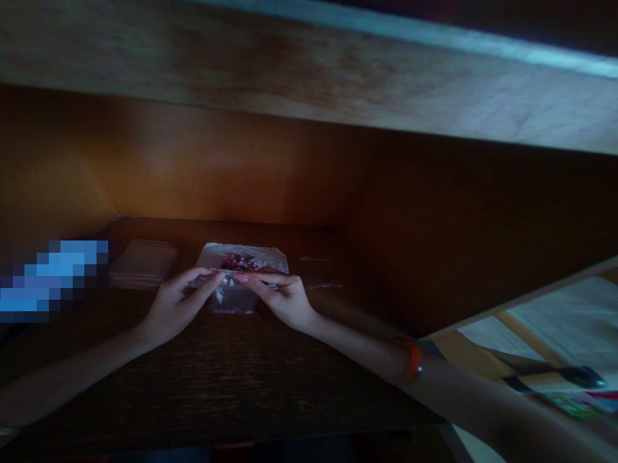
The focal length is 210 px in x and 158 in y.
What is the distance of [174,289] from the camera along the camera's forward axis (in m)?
0.211

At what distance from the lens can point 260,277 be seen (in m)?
0.259

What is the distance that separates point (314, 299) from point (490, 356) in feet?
1.207

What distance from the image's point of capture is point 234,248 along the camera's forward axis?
411 mm

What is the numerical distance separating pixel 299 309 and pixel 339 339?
0.067 metres

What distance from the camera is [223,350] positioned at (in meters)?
0.234

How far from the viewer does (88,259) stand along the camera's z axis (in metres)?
0.268

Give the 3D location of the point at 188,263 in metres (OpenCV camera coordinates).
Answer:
(-0.221, 0.079, 0.340)

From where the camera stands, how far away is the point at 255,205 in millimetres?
468

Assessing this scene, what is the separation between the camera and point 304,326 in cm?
25.5

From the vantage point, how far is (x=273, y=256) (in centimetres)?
41.8

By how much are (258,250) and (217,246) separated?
3.42 inches

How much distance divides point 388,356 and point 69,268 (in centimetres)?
46.7

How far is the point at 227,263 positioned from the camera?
36.1 centimetres

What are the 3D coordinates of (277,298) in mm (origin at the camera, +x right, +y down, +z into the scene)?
(-40, 110, 248)

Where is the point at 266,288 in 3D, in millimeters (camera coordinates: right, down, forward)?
(-54, 95, 251)

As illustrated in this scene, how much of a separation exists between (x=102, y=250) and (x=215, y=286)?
0.796ft
